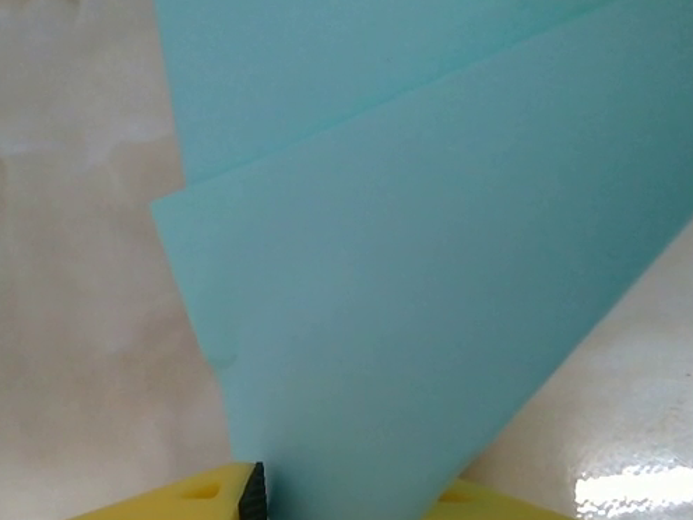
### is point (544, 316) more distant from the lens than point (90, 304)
Nope

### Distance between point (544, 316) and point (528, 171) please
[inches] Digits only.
0.9

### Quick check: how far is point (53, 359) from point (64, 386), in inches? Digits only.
0.2

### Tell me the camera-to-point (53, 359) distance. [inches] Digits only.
4.2

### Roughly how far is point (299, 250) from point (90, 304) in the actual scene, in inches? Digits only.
1.7

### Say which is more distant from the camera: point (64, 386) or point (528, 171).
point (64, 386)

